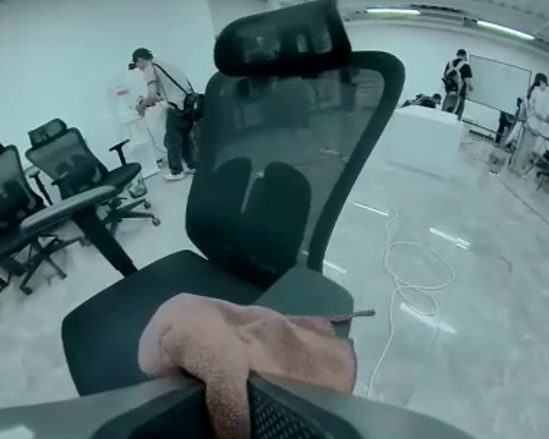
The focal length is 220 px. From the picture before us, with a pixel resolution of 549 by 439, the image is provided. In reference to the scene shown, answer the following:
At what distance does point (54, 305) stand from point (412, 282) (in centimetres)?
235.1

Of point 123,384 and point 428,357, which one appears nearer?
point 123,384

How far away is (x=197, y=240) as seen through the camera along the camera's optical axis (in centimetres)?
67.1

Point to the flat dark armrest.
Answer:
(312, 293)

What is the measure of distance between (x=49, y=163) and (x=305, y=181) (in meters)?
2.19

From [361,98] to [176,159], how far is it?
249.8 centimetres

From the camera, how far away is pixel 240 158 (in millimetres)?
557

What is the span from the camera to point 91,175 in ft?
5.25

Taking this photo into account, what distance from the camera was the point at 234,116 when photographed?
0.57m

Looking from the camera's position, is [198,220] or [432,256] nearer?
[198,220]

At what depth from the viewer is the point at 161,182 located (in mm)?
2529

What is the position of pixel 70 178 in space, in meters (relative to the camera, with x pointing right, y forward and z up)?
(-1.732, 1.433, 0.451)

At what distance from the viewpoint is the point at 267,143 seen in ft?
1.69

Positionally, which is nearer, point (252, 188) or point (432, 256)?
point (252, 188)

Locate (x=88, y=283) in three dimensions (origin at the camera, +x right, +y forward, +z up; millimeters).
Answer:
(-1332, 1185, -416)

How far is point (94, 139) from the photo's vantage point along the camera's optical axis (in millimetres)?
2250

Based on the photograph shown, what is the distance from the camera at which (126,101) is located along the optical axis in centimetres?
234.4

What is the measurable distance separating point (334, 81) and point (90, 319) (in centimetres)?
80.1
